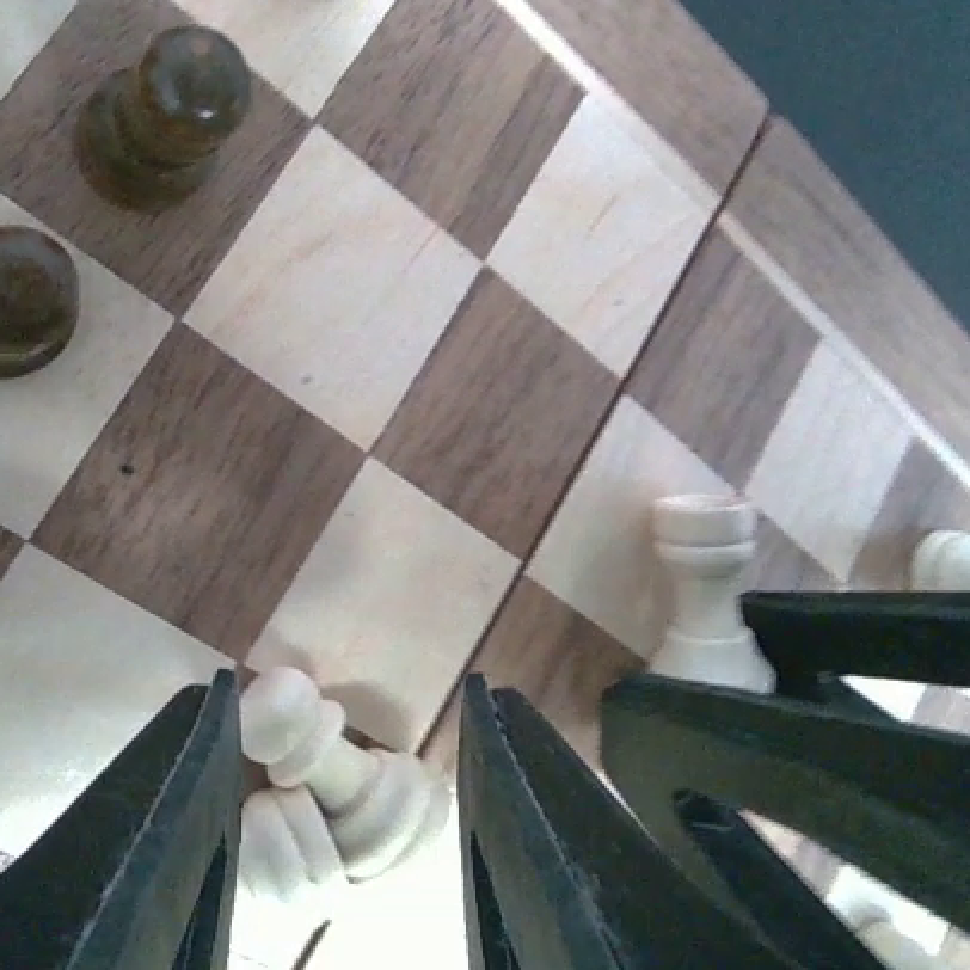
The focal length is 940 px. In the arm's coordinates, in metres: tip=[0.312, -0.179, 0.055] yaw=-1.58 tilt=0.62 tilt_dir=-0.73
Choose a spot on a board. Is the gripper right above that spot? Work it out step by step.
Board: pixel (361, 419)
Where the gripper would land: (300, 697)
Gap right in the image ≈ 0.012 m
Gap up in the image ≈ 0.032 m
Image right, in the arm's axes = (cos(yaw), sin(yaw)) = (cos(-1.58), sin(-1.58)) = (-0.009, -1.000)
Image up, in the arm's axes = (-sin(yaw), cos(yaw)) = (1.000, -0.009)
Move = gap right × image right + gap up × image up = 0.012 × (-0.009, -1.000) + 0.032 × (1.000, -0.009) = (0.032, -0.012) m
Target = tip + move = (0.312, -0.179) + (0.032, -0.012) = (0.344, -0.191) m
Distance to move = √(0.032² + (-0.012)²) = 0.034 m
Lined up (within 0.02 m)? 0.034 ≥ 0.02, so no
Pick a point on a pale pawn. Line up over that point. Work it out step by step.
Pale pawn: pixel (383, 801)
Where the gripper would land: (300, 697)
Gap right in the image ≈ 0.009 m
Gap up in the image ≈ -0.012 m
Image right, in the arm's axes = (cos(yaw), sin(yaw)) = (cos(-1.58), sin(-1.58)) = (-0.009, -1.000)
Image up, in the arm's axes = (-sin(yaw), cos(yaw)) = (1.000, -0.009)
Move = gap right × image right + gap up × image up = 0.009 × (-0.009, -1.000) + (-0.012) × (1.000, -0.009) = (-0.012, -0.009) m
Target = tip + move = (0.312, -0.179) + (-0.012, -0.009) = (0.300, -0.188) m
Distance to move = √((-0.012)² + (-0.009)²) = 0.015 m
Lined up before the move (within 0.02 m)? 0.015 < 0.02, so yes
